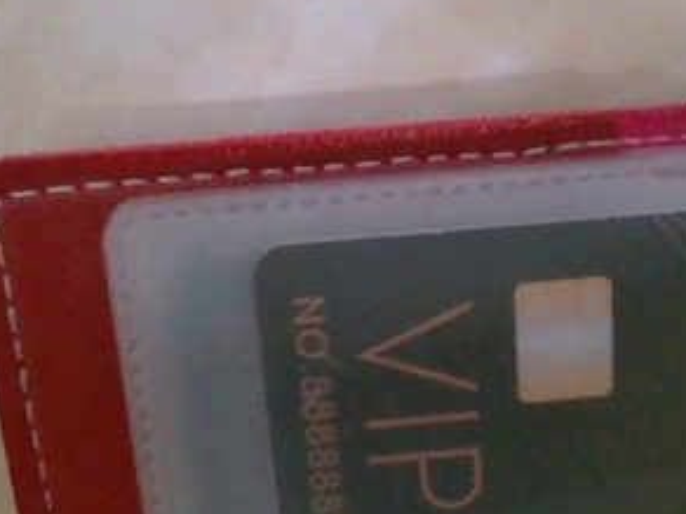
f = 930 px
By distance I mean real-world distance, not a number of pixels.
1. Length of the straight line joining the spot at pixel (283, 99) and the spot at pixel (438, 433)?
34 mm
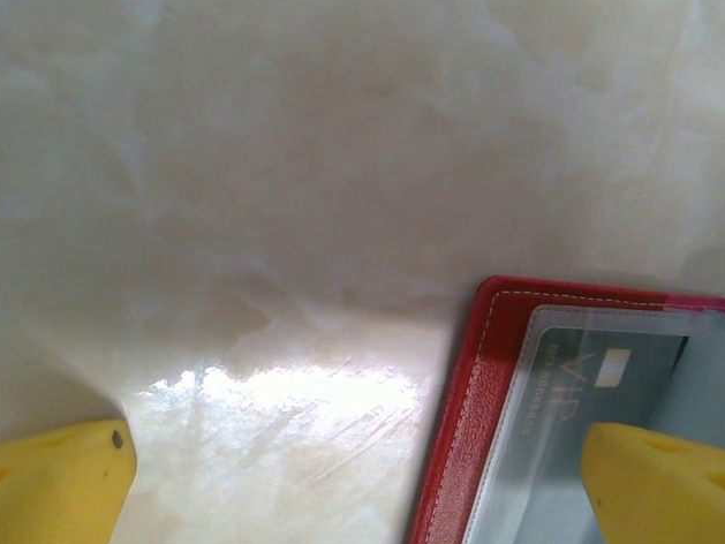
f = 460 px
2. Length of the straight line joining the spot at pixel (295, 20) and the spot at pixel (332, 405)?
80 mm
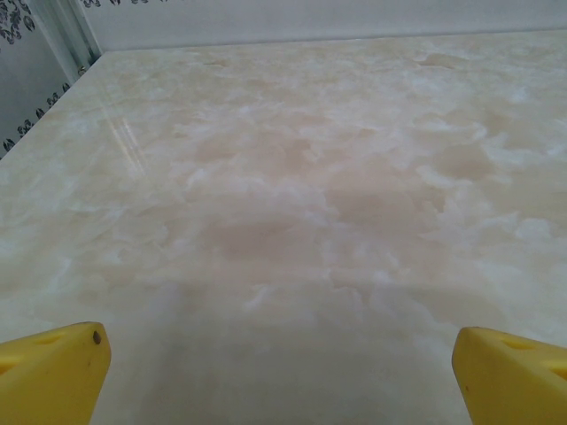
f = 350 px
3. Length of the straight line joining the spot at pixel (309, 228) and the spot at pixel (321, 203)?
21 mm
